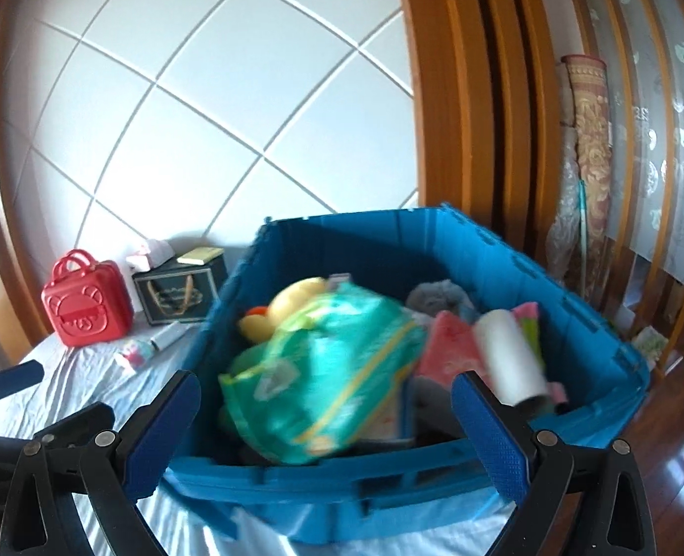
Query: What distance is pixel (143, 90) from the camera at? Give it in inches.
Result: 25.0
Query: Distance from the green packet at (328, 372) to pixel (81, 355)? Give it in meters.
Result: 0.953
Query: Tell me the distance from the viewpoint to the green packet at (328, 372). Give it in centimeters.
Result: 19.9
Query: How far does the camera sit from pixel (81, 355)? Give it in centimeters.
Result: 67.7
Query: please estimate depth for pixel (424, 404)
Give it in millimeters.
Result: 244
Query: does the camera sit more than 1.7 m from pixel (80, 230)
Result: No
